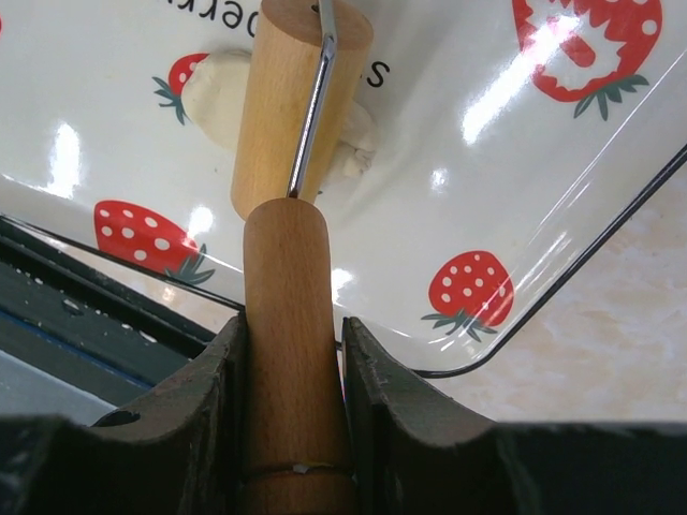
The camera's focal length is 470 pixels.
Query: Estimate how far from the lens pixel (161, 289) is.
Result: 0.314 metres
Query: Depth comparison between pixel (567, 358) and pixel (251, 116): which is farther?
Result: pixel (567, 358)
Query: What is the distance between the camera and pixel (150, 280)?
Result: 0.310 metres
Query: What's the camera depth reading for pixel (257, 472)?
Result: 0.102 metres
